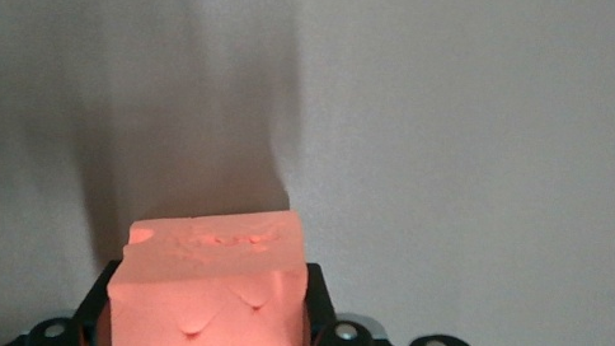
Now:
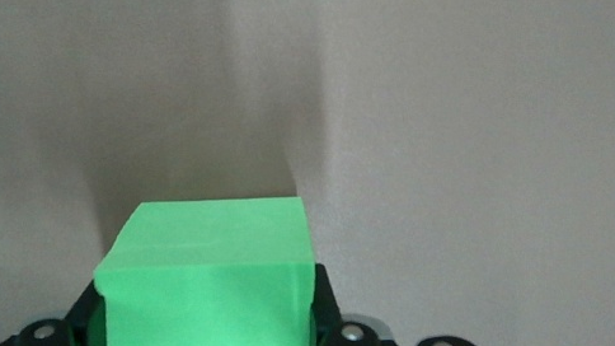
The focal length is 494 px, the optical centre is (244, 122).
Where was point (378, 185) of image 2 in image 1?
[328, 7]
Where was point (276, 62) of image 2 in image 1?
out of view
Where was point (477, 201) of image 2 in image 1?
[430, 30]
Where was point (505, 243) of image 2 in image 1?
[457, 77]
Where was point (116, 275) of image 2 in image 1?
moved
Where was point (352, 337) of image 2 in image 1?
on the gripper
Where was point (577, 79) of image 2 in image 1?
out of view
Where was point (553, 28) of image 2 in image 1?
out of view
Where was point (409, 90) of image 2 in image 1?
out of view
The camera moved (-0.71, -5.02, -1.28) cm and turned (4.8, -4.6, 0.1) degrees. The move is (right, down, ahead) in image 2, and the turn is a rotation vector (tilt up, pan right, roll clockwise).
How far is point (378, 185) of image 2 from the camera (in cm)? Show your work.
Same point in image 1: (328, 7)
Lens distortion: small
Without the rotation = (328, 7) rotated by (-4.8, 4.6, -0.1) degrees = (368, 48)
Shift in y = 48 − 185 = -137 px
Pixels from centre = 48 − 122 = -74 px
Depth = (focal length × move down − pixels from centre × move ahead) ÷ shift = (494 × (-5.02) − (-74) × (-1.28)) ÷ (-137) = (-2479.88 − 94.72) ÷ (-137) = -2574.6 ÷ (-137) = 18.8 cm
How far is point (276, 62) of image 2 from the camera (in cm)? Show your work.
Same point in image 1: out of view, so can't triangulate
Estimated depth ≈ 17.9 cm
